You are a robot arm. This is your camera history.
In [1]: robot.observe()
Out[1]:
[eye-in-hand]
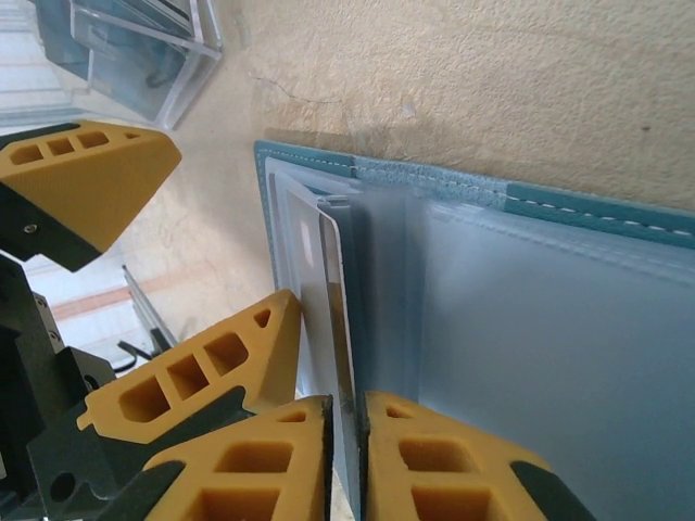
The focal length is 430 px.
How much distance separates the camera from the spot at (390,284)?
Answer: 10.4 cm.
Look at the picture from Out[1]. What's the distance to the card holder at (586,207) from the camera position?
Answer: 6.6 cm.
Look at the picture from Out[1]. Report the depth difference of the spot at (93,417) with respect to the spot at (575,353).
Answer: 2.9 cm.
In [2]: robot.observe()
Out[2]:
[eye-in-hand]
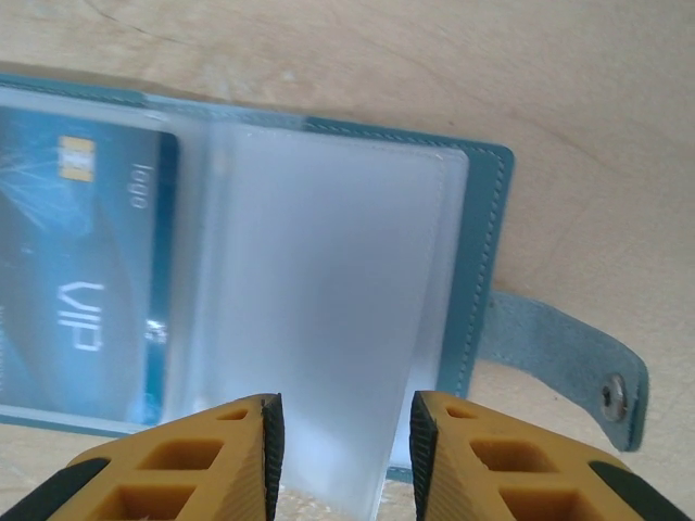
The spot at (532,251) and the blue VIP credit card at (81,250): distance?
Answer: 12.9 cm.
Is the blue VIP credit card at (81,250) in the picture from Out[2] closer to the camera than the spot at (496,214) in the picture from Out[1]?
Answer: No.
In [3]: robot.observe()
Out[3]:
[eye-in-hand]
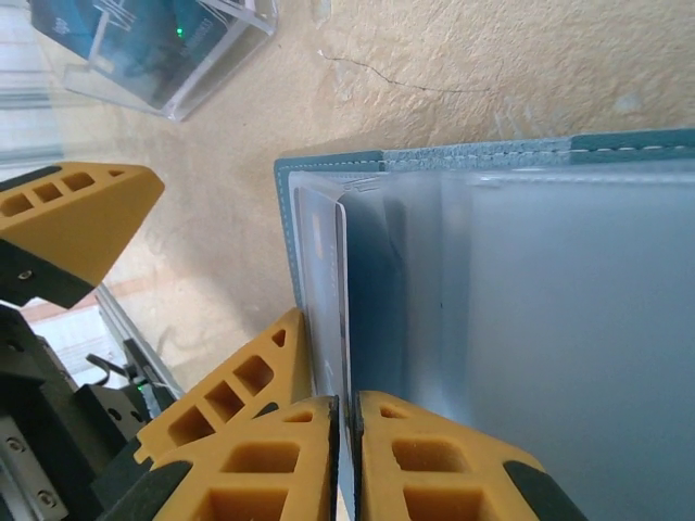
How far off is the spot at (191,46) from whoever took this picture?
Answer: 14.8 cm.
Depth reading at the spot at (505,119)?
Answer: 8.2 cm.
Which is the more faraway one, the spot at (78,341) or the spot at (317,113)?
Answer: The spot at (78,341).
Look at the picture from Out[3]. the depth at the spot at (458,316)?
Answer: 10.0 cm.
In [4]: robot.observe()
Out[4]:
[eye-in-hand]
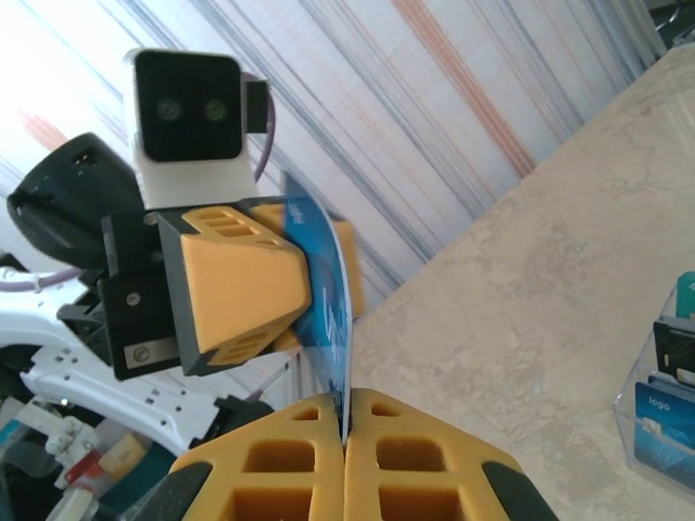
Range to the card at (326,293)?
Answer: 10.6 cm.
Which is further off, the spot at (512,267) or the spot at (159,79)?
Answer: The spot at (512,267).
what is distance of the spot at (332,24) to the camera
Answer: 62.5 cm.
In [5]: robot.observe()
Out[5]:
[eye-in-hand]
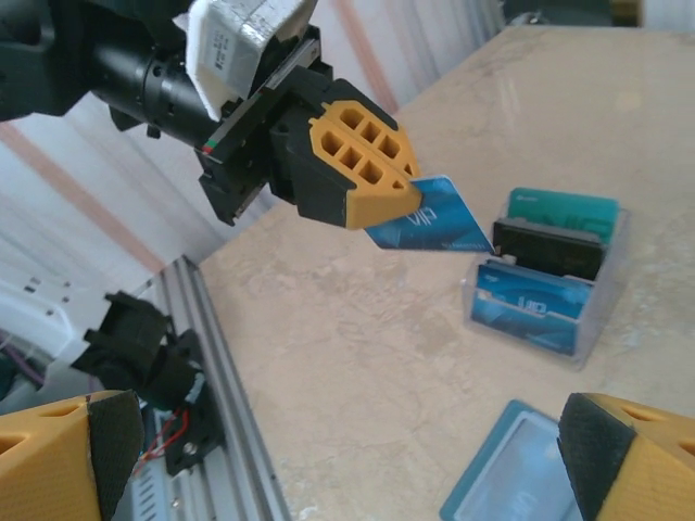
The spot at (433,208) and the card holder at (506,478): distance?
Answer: 21.2 cm.
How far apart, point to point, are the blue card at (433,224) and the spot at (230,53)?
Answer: 12.5 cm.
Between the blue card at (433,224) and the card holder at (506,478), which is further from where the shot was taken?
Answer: The card holder.
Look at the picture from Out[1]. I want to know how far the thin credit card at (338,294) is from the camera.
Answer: 10.3 cm.
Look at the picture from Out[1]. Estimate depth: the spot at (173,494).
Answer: 5.6 cm.
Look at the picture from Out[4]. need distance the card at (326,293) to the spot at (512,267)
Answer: 48.2 cm.
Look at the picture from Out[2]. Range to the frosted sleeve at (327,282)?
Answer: 12.3 cm.
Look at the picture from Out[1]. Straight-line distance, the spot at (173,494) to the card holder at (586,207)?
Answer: 7.2 cm.
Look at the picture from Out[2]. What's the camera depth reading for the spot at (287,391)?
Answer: 13.0 cm.
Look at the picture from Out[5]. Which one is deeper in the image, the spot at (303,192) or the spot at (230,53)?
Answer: The spot at (303,192).
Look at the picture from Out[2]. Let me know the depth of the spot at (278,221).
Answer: 11.8 cm.
